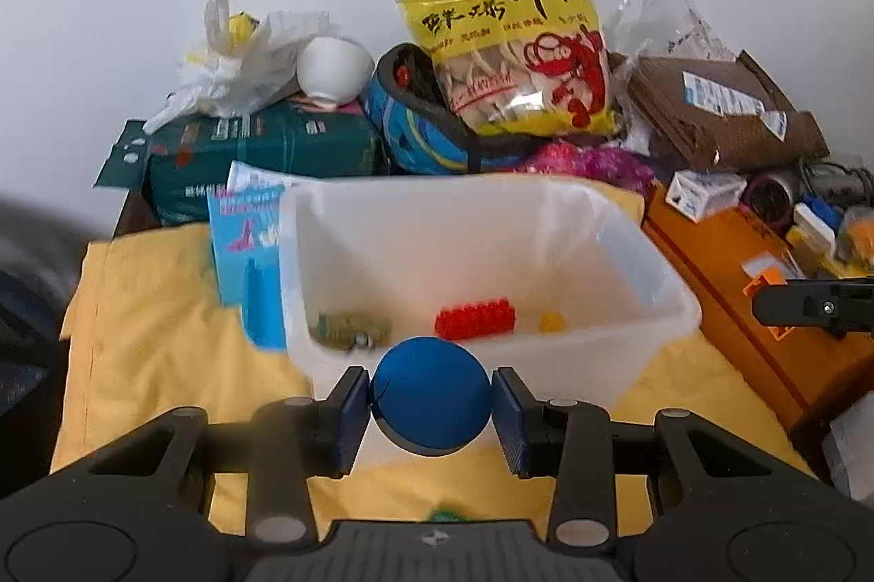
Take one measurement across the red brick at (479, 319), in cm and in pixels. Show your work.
True span ≈ 8.0 cm
Edges: (434, 327), (516, 314)
Span in pixels = √((516 - 434)² + (327 - 314)²) = 83 px
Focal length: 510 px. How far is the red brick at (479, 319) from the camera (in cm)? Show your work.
Distance from the camera = focal length · true span / span in pixels = 510 · 8.0 / 83 = 49.2 cm
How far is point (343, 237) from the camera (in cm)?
40.7
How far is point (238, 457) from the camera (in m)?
0.088
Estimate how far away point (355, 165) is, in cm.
57.0
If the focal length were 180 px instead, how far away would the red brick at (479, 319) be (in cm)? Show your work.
Distance from the camera = focal length · true span / span in pixels = 180 · 8.0 / 83 = 17.3 cm
